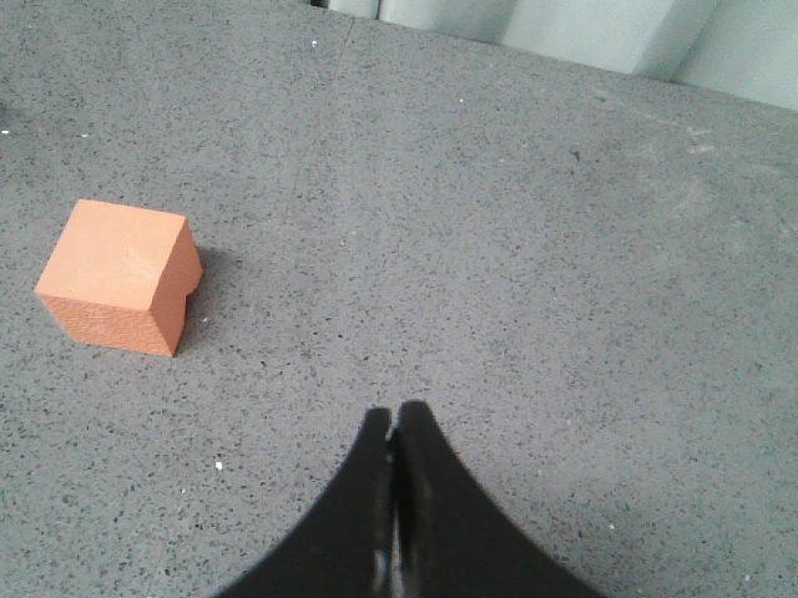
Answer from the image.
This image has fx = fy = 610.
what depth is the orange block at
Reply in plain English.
12.7 inches, roughly.

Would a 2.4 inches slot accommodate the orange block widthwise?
no

